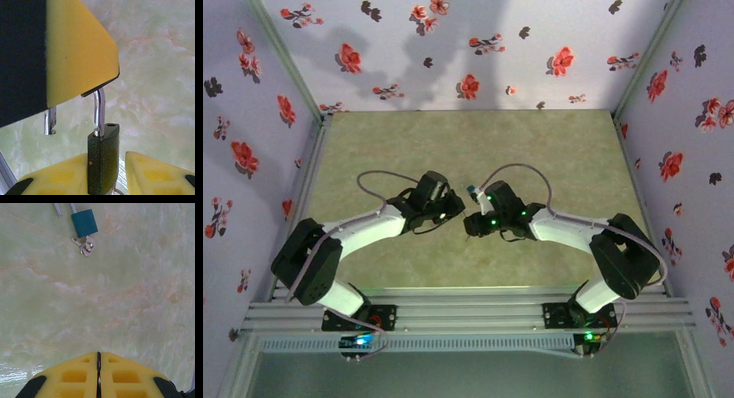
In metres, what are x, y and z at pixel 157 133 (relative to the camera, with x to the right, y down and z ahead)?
(0.056, 0.034, 0.144)

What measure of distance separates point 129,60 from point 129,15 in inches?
2.14

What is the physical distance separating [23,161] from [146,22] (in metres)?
0.254

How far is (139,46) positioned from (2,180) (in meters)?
0.296

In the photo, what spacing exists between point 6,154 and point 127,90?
23.3cm

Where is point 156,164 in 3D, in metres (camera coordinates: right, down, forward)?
(0.027, 0.031, 0.071)

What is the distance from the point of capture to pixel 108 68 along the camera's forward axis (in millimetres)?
64

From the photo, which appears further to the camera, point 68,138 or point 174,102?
point 68,138

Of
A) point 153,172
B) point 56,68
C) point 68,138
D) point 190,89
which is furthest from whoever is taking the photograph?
point 68,138

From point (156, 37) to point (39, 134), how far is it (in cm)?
19.8

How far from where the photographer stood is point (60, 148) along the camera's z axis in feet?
0.675

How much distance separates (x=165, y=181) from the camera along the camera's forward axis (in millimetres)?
62

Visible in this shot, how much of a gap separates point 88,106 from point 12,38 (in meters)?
0.155

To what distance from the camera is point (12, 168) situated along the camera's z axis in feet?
0.838

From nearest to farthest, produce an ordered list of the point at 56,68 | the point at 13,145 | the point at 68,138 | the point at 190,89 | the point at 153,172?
the point at 56,68 < the point at 153,172 < the point at 190,89 < the point at 68,138 < the point at 13,145

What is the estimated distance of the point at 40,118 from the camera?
0.772ft

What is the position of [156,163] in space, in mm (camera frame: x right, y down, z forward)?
(28, 31, 72)

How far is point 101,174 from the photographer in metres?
0.072

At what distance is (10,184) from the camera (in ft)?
0.838

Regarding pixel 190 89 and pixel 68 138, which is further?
pixel 68 138

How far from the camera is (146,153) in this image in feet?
0.482

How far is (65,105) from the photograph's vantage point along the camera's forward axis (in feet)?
0.696

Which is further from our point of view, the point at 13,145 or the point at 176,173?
the point at 13,145
